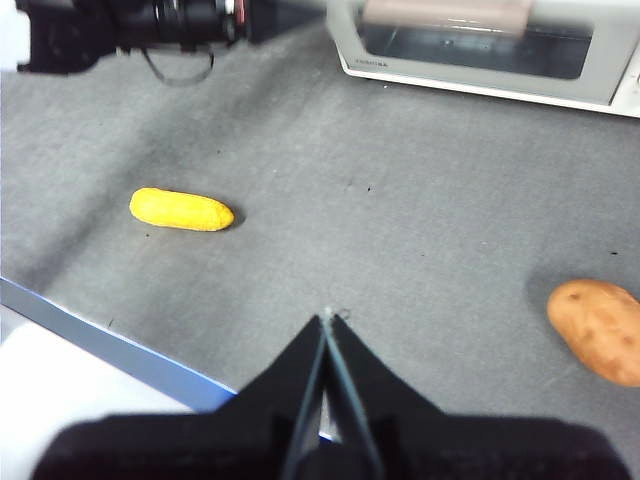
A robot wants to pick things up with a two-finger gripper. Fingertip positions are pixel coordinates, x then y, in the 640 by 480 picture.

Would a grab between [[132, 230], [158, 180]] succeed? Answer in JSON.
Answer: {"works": false, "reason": "off_balance"}

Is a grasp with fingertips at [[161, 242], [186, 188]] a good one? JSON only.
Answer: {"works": true}

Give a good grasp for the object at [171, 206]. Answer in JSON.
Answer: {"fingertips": [[161, 241], [192, 190]]}

